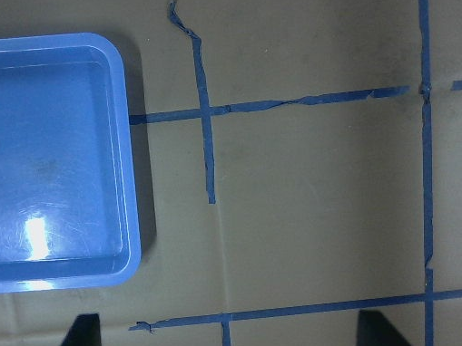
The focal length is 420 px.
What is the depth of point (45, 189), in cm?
46.9
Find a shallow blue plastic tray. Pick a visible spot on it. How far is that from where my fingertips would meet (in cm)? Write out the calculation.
Where the fingertips would meet: pixel (226, 321), depth ≈ 16.0 cm
Shallow blue plastic tray: pixel (18, 180), depth ≈ 46.7 cm
Ahead = object depth - fingertip depth = 46.7 - 16.0 = 30.7 cm
Right of the fingertips ≈ -20.7 cm
Down from the fingertips ≈ -4.5 cm
Distance = √(ahead² + right² + down²) = √(30.7² + (-20.7)² + (-4.5)²) = 37.3 cm
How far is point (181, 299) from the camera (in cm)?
49.0
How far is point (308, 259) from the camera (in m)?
0.482
